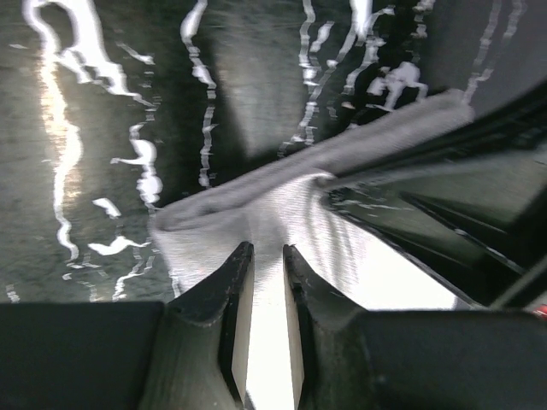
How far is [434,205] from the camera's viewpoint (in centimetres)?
12.6

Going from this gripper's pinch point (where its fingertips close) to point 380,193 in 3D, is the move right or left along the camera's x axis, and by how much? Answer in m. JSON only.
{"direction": "right", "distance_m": 0.045}

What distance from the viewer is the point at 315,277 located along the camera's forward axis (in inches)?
4.07

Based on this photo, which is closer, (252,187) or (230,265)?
(230,265)

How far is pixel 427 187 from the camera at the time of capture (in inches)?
4.86

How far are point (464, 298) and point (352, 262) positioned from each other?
0.202 ft

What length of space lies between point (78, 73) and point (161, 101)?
0.092 ft

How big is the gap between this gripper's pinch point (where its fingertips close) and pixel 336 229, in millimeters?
35

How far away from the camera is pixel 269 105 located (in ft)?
0.458

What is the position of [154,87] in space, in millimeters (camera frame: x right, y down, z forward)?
(-45, -45, 123)

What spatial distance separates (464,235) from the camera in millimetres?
121

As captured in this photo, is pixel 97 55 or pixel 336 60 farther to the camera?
pixel 336 60

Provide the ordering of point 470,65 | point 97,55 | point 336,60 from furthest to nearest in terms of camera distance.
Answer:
1. point 470,65
2. point 336,60
3. point 97,55

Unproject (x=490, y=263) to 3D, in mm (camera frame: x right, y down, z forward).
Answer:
(81, 21, 124)

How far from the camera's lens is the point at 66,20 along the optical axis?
10.6 centimetres

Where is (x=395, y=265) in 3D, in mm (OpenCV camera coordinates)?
(71, 33, 195)

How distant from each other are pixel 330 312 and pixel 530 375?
0.047m

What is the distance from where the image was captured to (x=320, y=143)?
15.6 cm

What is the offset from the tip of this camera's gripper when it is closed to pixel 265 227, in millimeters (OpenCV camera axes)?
(-2, -10, 5)

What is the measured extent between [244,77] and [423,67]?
84 mm

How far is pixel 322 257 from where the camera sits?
17.2 centimetres

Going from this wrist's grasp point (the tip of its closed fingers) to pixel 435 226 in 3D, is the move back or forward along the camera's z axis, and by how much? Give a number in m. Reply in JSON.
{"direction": "back", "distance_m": 0.020}

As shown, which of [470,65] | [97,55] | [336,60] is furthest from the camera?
[470,65]

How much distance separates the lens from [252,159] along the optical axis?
150 mm

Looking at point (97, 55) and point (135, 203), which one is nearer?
point (97, 55)

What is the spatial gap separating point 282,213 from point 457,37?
11.3cm
